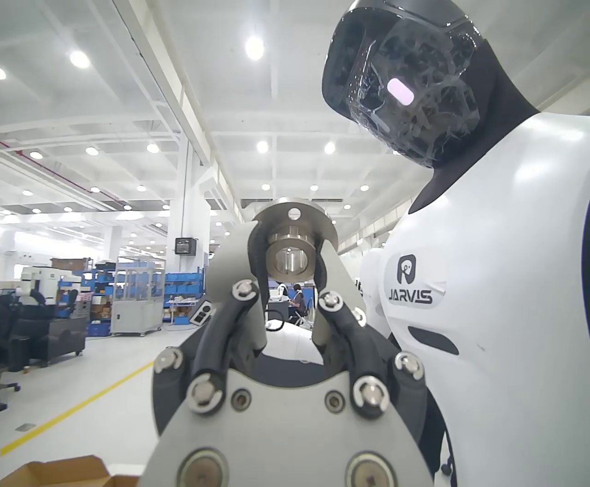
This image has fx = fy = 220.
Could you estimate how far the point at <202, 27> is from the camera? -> About 328 cm.
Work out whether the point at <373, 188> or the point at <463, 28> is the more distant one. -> The point at <373, 188>.
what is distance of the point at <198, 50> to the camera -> About 360 cm.
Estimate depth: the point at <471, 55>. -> About 21 cm.
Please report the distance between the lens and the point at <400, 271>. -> About 24 cm.
